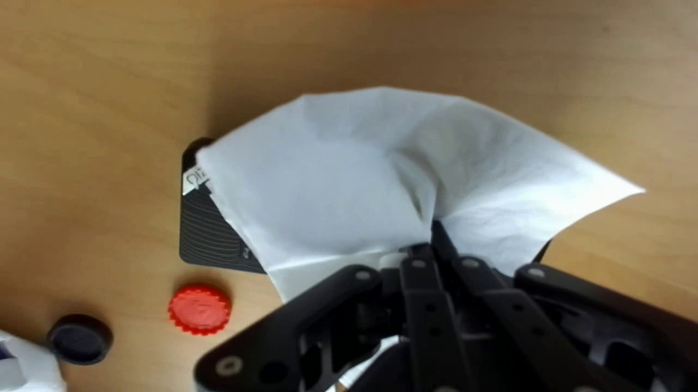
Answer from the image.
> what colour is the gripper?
The gripper is black.
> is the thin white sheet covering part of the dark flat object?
Yes, the white sheet lies over part of it.
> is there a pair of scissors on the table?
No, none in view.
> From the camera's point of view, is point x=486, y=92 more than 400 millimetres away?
no
